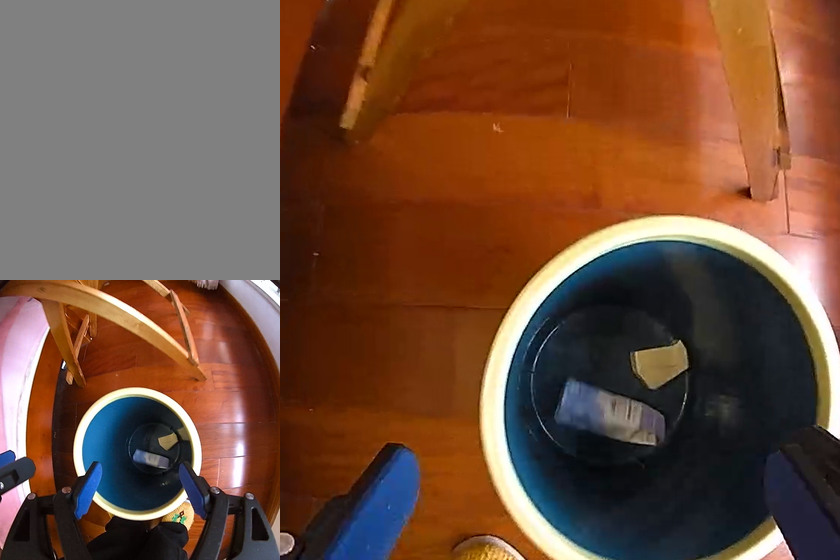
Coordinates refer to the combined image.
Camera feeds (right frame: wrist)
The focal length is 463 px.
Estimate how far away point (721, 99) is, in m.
0.553
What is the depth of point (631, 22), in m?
0.540
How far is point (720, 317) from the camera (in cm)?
39.9
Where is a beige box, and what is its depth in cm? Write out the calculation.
Position in the image: (660, 362)
Edge pixels: (636, 372), (688, 358)
Apparent span = √((688 - 636)² + (372 - 358)²) = 54 px
Real span ≈ 6.1 cm
Depth = focal length · real span / apparent span = 463 · 6.1 / 54 = 52.3 cm
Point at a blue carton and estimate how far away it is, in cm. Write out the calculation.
Position in the image: (609, 412)
Edge pixels: (560, 399), (666, 434)
Apparent span = √((666 - 560)² + (434 - 399)²) = 112 px
Real span ≈ 12.7 cm
Depth = focal length · real span / apparent span = 463 · 12.7 / 112 = 52.5 cm
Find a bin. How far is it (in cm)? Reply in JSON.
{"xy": [499, 478], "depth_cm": 24.7}
